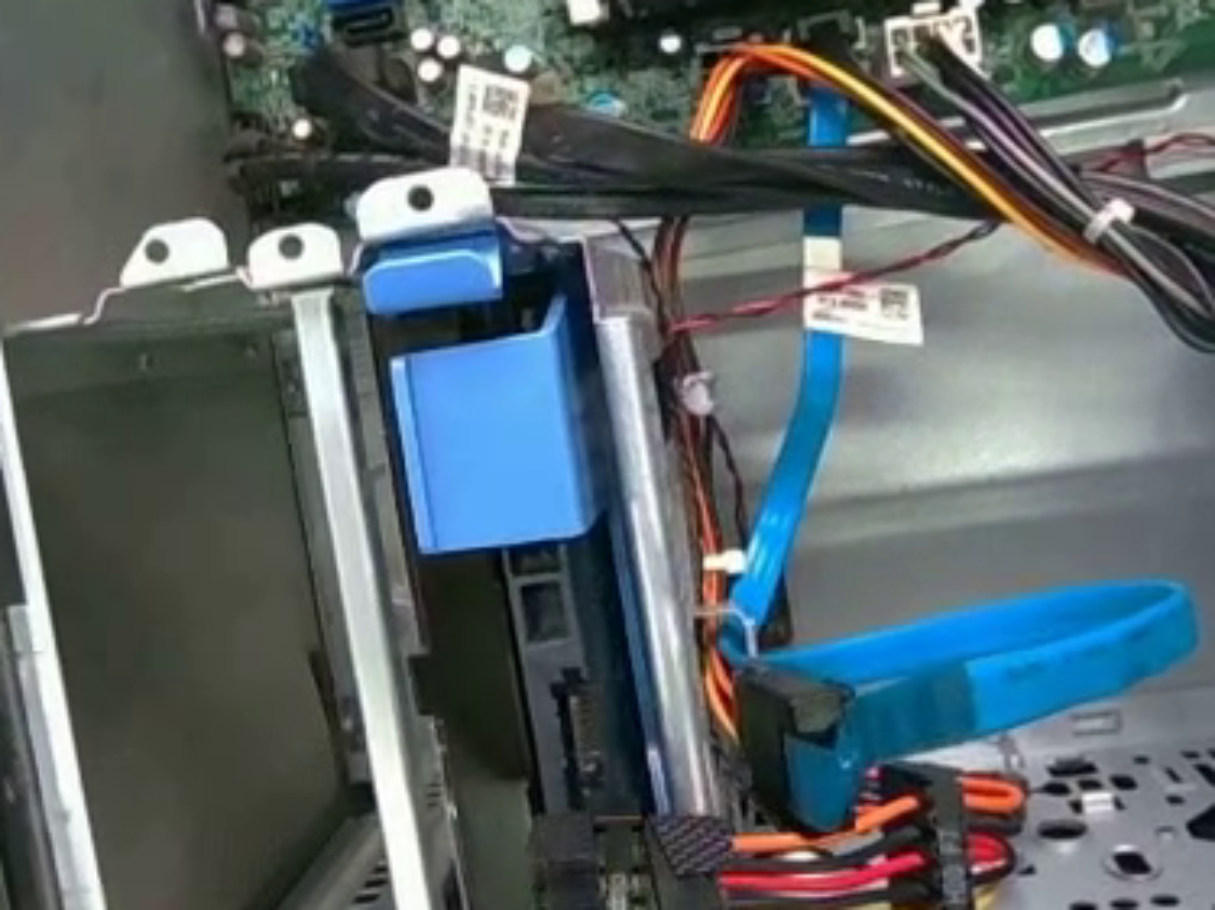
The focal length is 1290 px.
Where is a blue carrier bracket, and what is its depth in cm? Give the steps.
Position in the image: (840, 707)
Edge pixels: (743, 753), (1180, 658)
Apparent size = √((1180 − 743)² + (753 − 658)²) = 447 px
Real size ≈ 6.2 cm
Depth = focal length × real size ÷ apparent size = 1290 × 6.2 ÷ 447 = 17.9 cm
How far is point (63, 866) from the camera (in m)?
0.17
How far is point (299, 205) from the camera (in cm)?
30.0
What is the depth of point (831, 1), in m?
0.28
